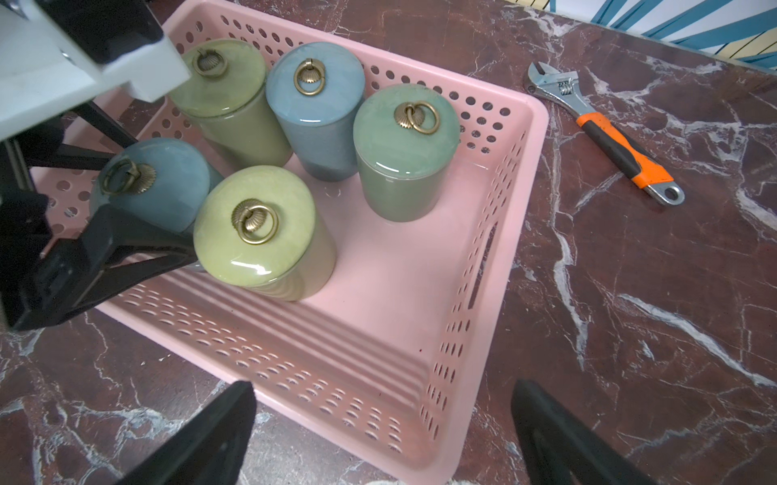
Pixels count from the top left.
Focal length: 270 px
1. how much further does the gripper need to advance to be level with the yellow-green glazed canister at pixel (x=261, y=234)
Around 86 millimetres forward.
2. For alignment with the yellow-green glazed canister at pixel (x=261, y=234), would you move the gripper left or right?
Left.
